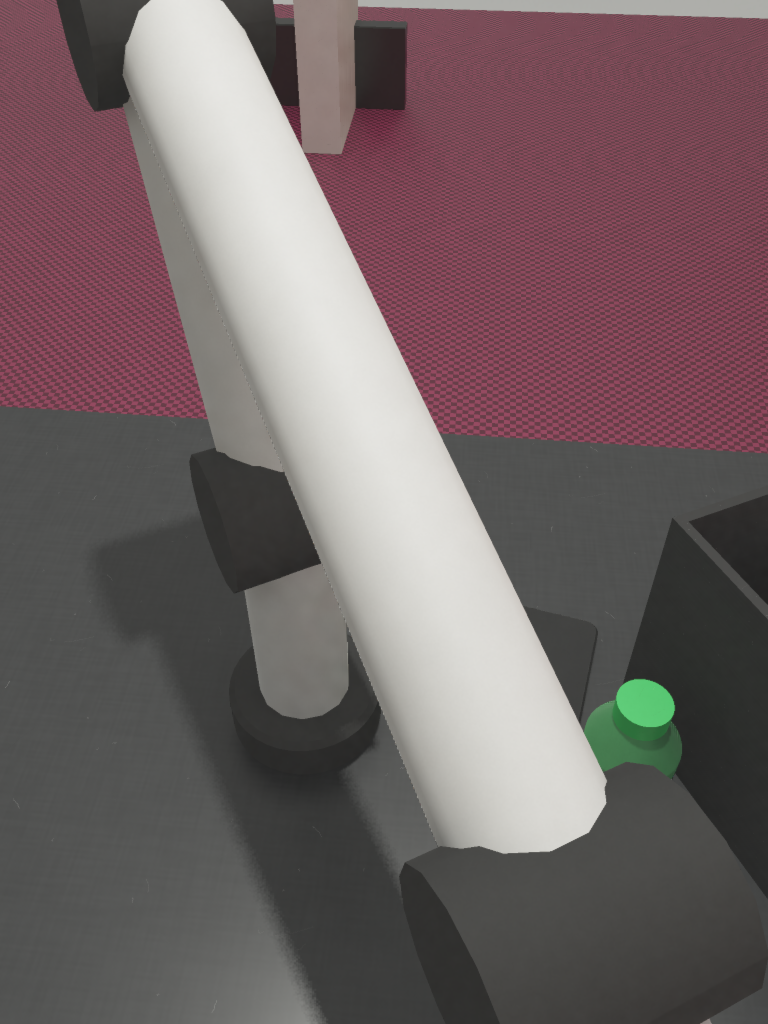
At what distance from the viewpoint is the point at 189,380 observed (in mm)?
2305

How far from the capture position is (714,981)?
10.10 inches

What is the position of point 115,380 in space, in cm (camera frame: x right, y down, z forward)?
(-65.9, -32.3, 230.5)

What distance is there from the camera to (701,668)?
532 millimetres

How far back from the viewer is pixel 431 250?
9.069 ft

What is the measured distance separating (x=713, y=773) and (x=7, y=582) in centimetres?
51.3

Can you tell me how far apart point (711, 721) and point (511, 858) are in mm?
313

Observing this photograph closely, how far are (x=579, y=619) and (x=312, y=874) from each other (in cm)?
25.9

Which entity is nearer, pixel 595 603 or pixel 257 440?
pixel 257 440

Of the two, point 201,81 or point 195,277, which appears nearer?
point 201,81

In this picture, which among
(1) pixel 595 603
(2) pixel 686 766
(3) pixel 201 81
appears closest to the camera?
(3) pixel 201 81

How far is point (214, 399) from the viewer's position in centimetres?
45.3

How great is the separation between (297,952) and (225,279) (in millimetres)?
368

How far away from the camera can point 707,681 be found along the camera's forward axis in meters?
0.53

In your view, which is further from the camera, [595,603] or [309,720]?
[595,603]

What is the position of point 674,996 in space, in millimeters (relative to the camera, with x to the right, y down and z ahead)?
(78, 130, 252)

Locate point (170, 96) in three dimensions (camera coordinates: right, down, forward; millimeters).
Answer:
(-84, -164, 371)

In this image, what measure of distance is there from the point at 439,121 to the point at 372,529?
3.47 m

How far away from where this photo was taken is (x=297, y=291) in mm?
333

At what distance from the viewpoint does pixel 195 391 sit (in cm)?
227.3

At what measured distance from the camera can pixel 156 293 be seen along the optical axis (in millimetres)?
2594

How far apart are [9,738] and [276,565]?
0.27m

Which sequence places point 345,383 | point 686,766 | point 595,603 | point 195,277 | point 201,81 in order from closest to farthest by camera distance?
1. point 345,383
2. point 201,81
3. point 195,277
4. point 686,766
5. point 595,603
